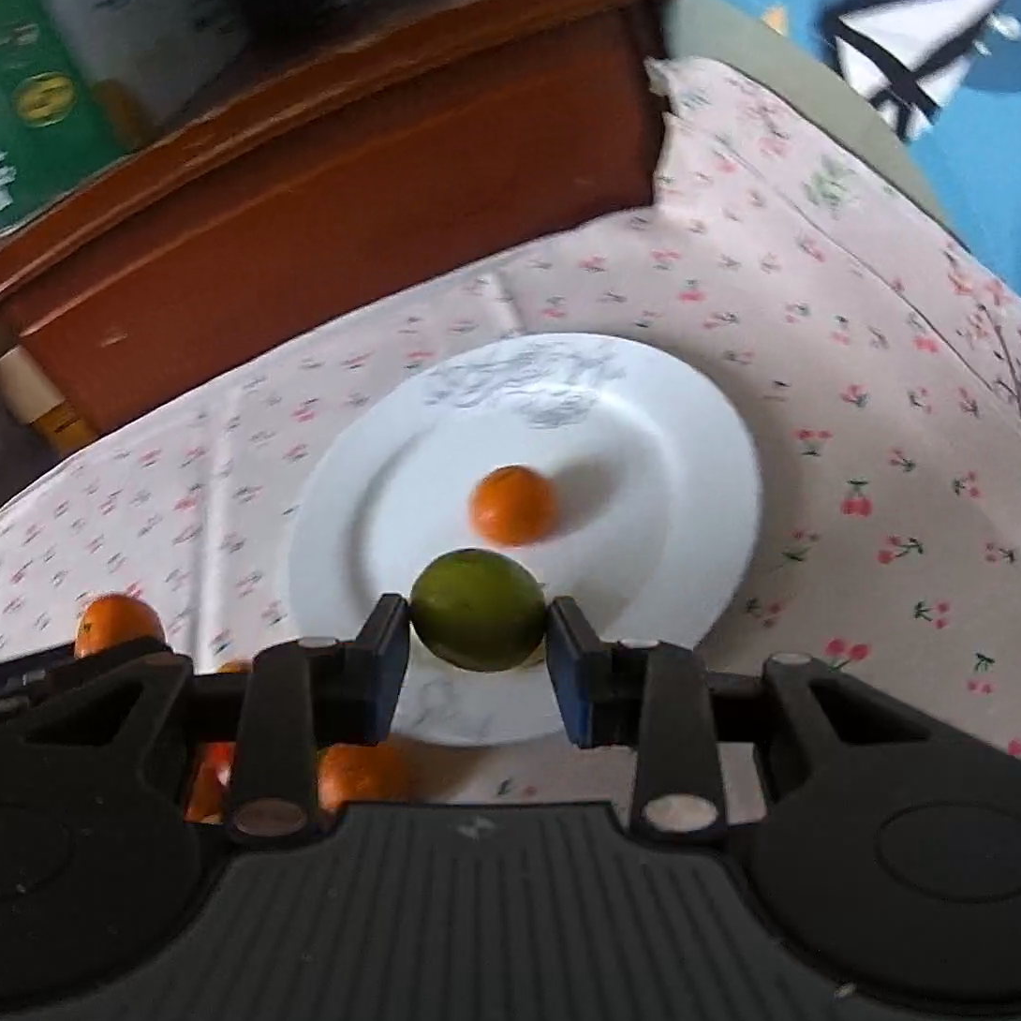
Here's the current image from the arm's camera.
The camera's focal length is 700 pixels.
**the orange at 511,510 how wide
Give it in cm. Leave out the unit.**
3

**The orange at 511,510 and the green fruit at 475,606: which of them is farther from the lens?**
orange

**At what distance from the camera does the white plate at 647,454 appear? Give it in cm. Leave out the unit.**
29

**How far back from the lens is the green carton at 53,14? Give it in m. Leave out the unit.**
0.26

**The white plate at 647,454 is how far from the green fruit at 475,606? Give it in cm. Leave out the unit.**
17

